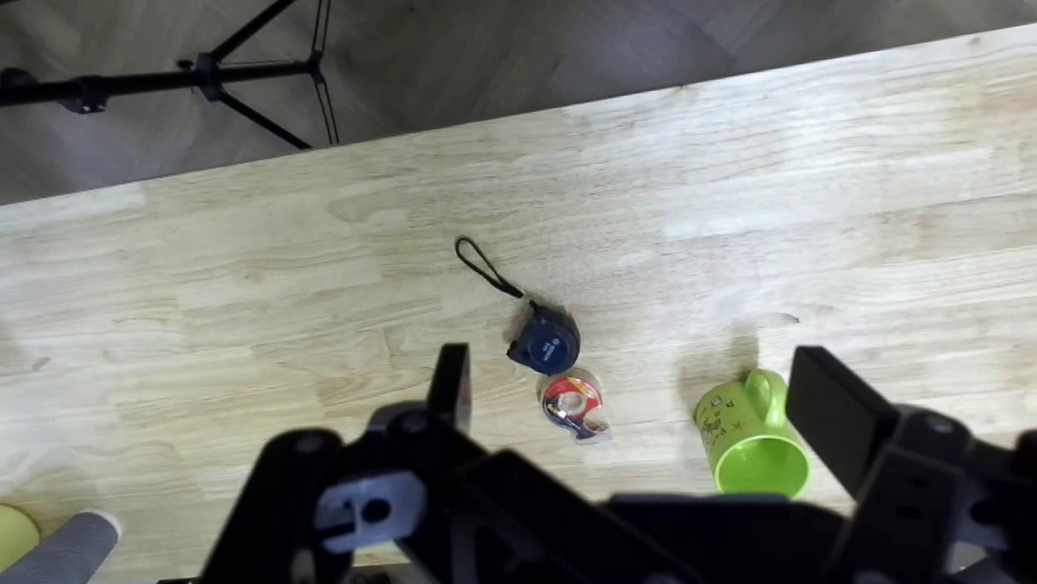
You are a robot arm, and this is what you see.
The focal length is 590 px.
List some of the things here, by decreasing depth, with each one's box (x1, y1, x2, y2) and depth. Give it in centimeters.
yellow round object: [0, 505, 41, 572], 75.1 cm
gray cylindrical object: [0, 511, 121, 584], 69.8 cm
green mug: [693, 369, 809, 497], 63.5 cm
red tape dispenser: [540, 369, 611, 444], 62.5 cm
black tripod: [0, 0, 339, 149], 61.3 cm
dark blue tape measure: [454, 236, 580, 376], 57.9 cm

